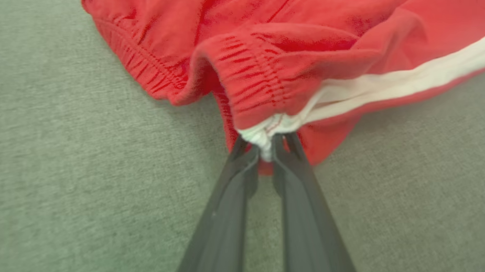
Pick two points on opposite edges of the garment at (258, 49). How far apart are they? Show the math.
True size ≈ 29.0 cm
Opposite edges: (101, 35), (483, 70)
Size in the image = √((483 − 101)² + (70 − 35)²) = 384 px
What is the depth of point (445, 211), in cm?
14.2
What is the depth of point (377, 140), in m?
0.165
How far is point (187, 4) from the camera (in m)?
0.159
